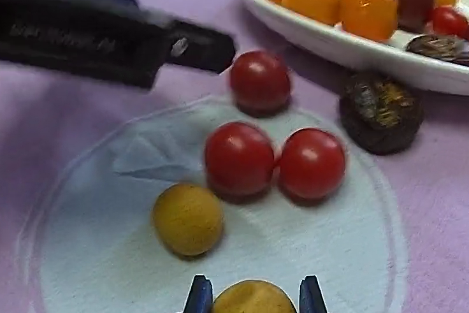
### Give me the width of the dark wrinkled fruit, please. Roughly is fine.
4 centimeters

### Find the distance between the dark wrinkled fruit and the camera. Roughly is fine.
17 centimeters

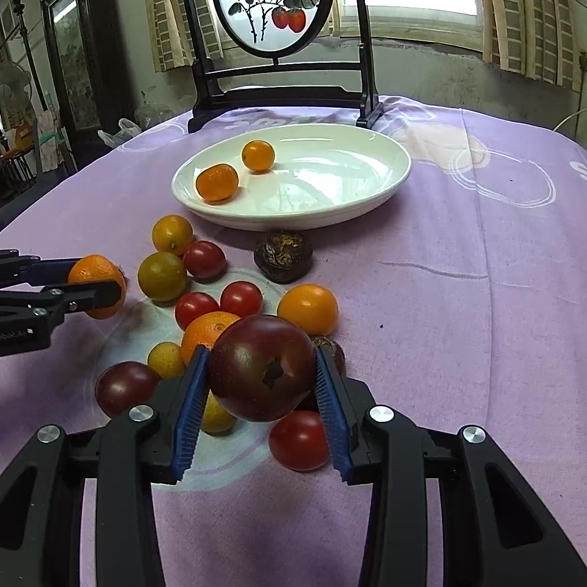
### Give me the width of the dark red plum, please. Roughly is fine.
4 centimeters

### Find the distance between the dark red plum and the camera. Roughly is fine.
10 centimeters

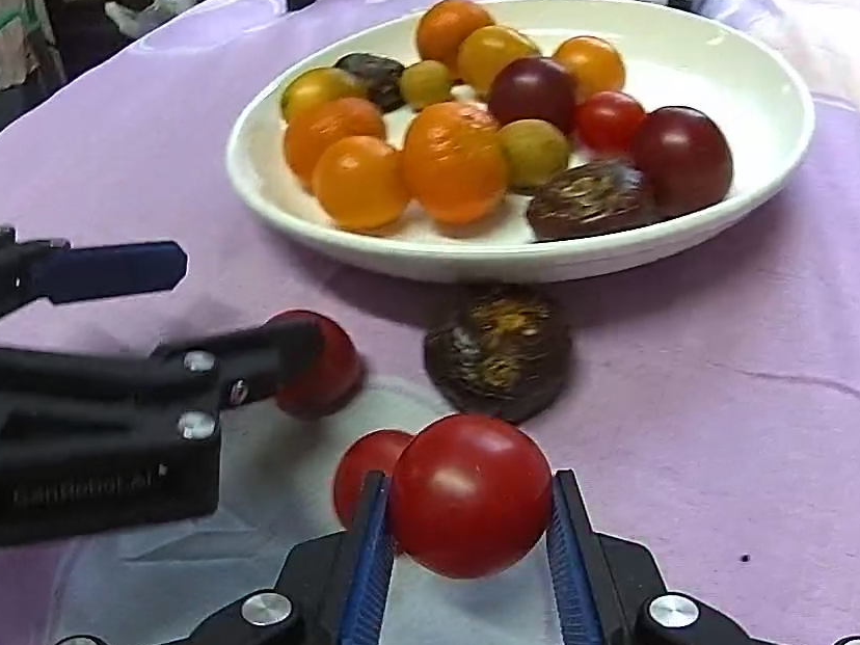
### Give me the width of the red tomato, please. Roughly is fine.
3 centimeters

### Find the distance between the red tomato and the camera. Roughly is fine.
10 centimeters

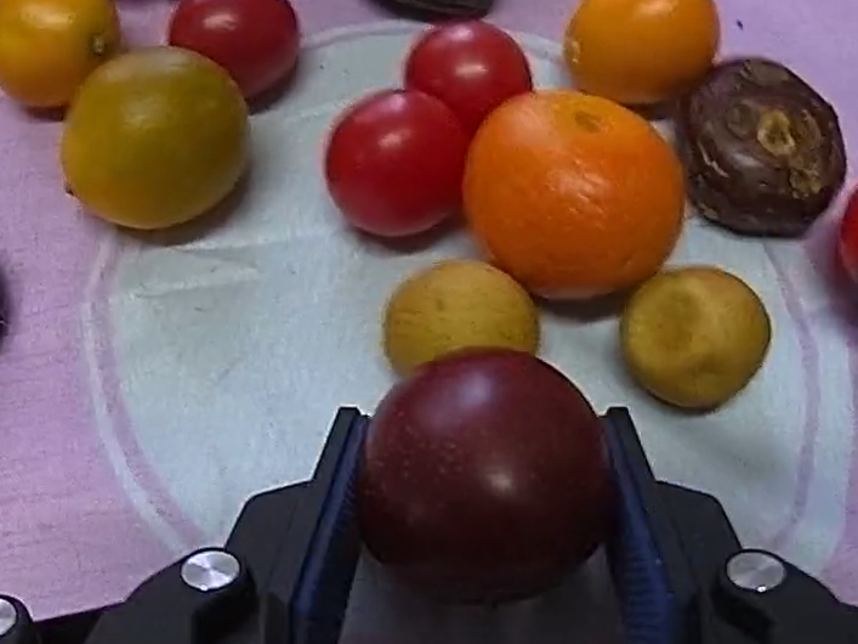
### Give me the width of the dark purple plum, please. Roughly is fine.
3 centimeters

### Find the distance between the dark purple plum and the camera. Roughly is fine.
9 centimeters

